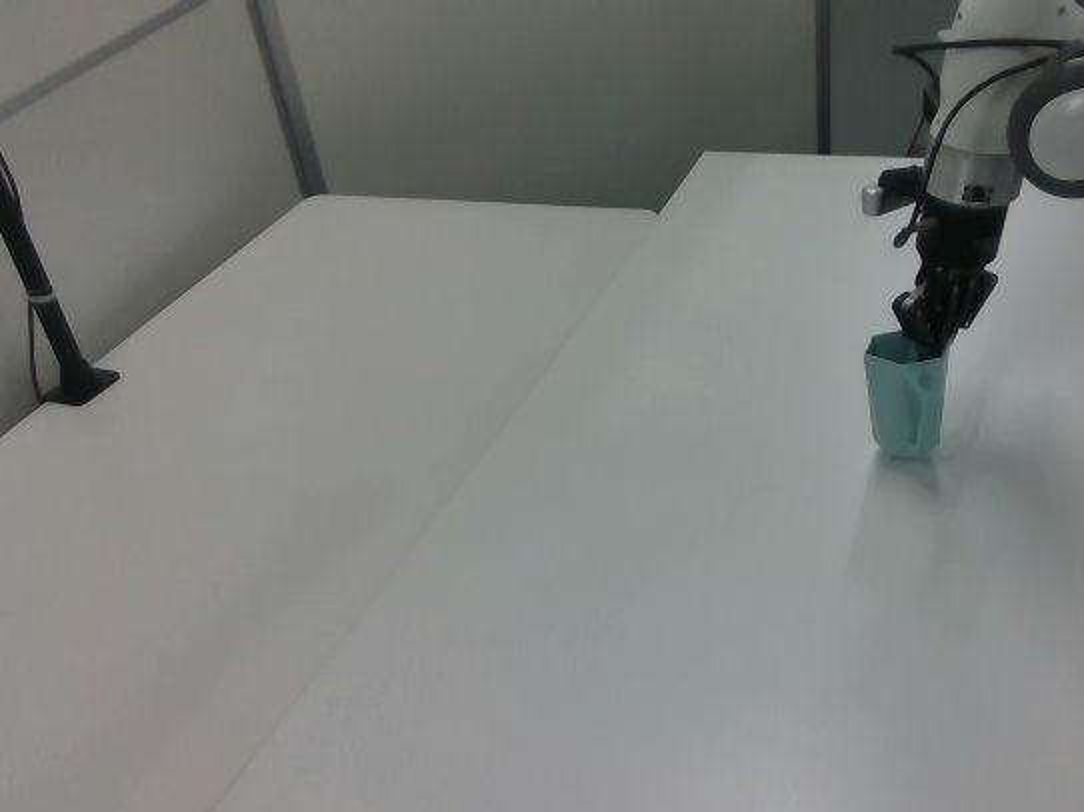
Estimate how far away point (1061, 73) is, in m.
0.912
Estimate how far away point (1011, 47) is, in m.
0.981
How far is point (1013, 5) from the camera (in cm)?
96.8
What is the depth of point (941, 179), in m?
1.063
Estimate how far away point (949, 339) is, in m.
1.178
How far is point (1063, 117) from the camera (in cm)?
90.7
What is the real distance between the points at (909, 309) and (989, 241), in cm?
9.1
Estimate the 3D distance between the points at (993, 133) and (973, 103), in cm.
3.1
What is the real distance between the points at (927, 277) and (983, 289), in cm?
8.5
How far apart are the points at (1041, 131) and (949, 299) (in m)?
0.235
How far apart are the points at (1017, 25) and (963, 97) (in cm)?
6.9
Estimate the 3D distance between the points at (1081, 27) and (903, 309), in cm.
27.9
